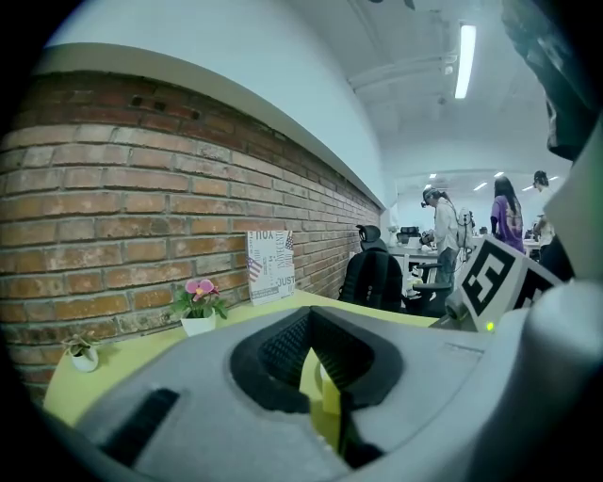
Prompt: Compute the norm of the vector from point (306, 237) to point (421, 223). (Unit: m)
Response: About 4.902 m.

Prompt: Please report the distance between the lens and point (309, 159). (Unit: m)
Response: About 0.750 m.

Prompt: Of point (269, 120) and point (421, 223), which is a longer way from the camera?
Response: Point (421, 223).

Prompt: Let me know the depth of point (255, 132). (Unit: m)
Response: About 0.467 m.

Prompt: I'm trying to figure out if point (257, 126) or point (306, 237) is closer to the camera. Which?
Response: Point (257, 126).

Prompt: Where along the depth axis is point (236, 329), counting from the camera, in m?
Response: About 0.068 m.

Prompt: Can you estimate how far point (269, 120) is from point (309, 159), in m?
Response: About 0.355 m.

